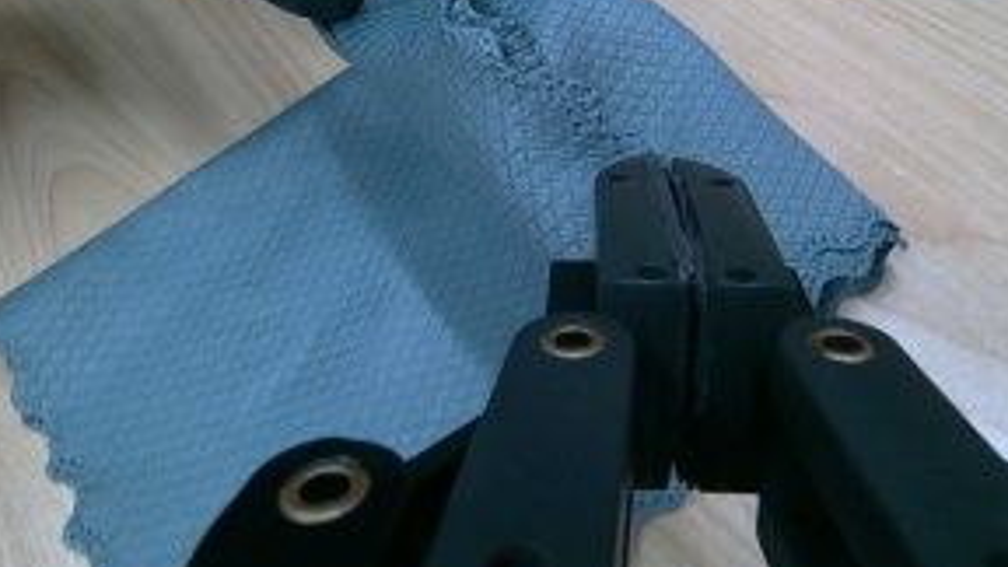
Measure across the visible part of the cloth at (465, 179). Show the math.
True size ≈ 14.9 cm
Opposite edges: (14, 385), (718, 64)
Size in the image = √((718 − 14)² + (385 − 64)²) = 774 px
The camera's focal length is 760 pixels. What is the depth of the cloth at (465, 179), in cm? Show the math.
Distance = focal length × true size / size in the image = 760 × 14.9 / 774 = 14.6 cm
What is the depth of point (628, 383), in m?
0.065
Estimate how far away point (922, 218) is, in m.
0.148
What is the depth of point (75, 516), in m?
0.129
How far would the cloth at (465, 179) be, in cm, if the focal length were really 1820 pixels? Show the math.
Distance = focal length × true size / size in the image = 1820 × 14.9 / 774 = 35.0 cm
